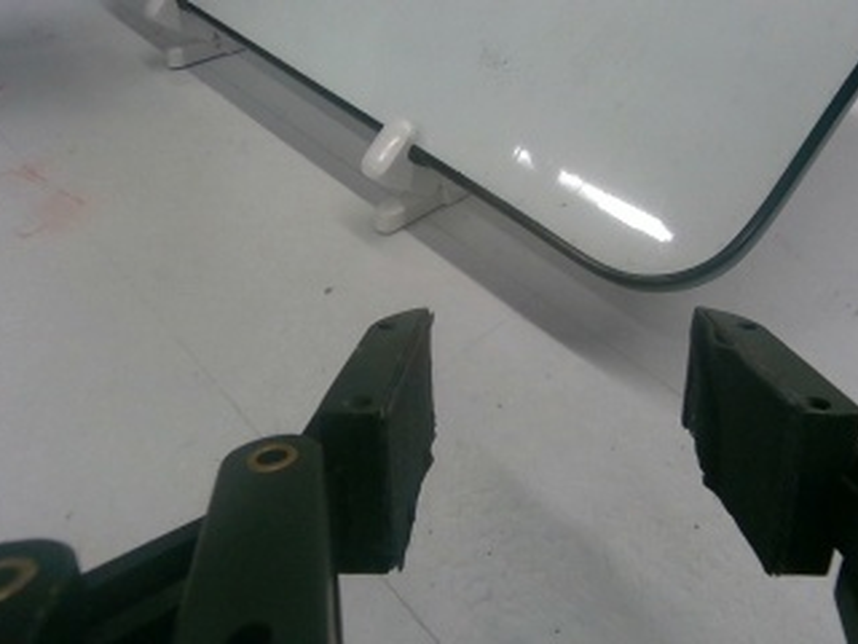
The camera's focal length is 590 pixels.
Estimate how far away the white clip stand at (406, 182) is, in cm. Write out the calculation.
Actual size: about 3.4 cm
Opposite edges: (381, 130), (422, 215)
Size in the image = sqrt((422 - 381)^2 + (215 - 130)^2) = 94 px
Depth = focal length * actual size / size in the image = 590 * 3.4 / 94 = 21.3 cm
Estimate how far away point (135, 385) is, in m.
0.17
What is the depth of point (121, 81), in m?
0.28
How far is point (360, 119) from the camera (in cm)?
20.6
